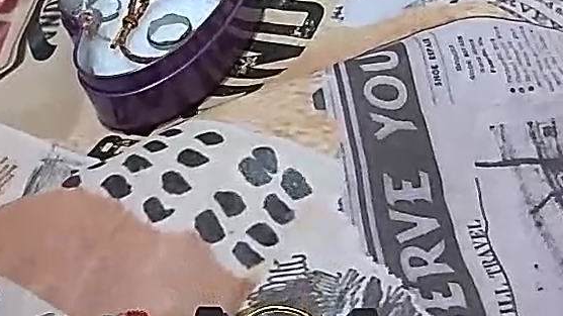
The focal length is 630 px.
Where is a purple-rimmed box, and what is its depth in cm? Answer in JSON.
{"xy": [135, 94], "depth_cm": 26.7}
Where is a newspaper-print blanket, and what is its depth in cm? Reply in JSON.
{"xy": [562, 98], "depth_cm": 22.0}
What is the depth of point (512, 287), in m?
0.170
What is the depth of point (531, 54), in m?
0.232
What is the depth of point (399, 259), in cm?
18.0
